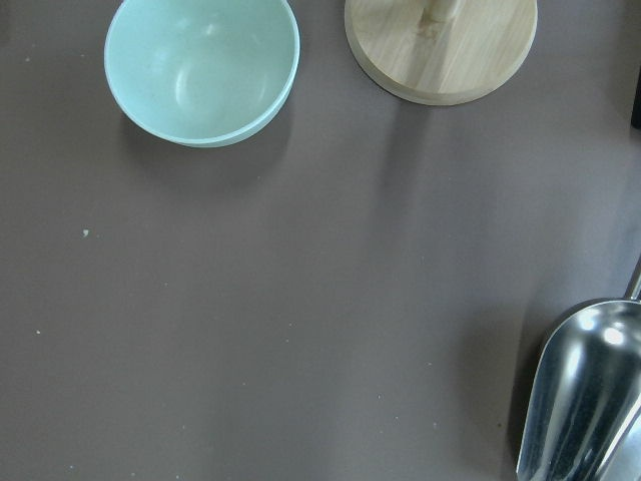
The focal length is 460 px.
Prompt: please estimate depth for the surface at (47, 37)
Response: I'd estimate 38.3 centimeters.

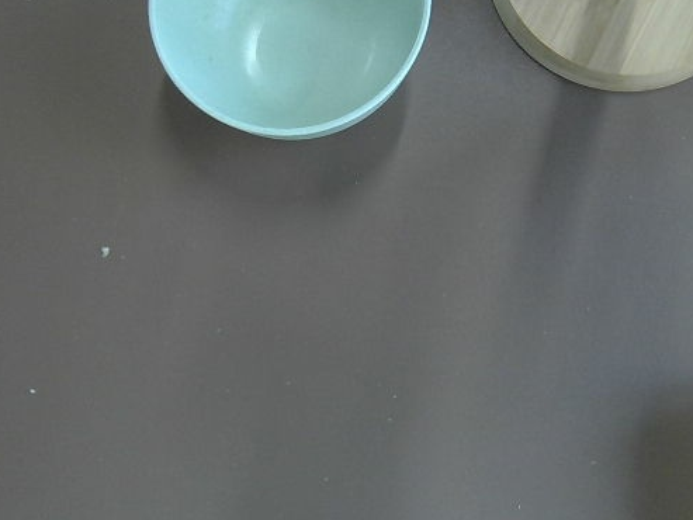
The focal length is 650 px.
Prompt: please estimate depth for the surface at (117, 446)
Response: I'd estimate 34.9 centimeters.

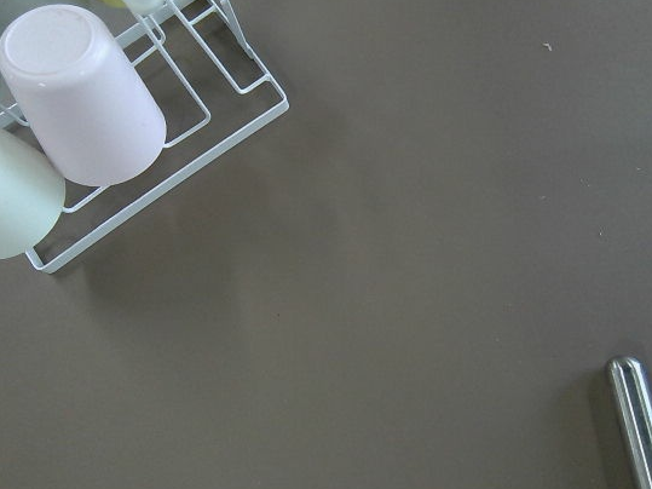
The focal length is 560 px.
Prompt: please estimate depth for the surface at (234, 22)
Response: I'd estimate 43.9 centimeters.

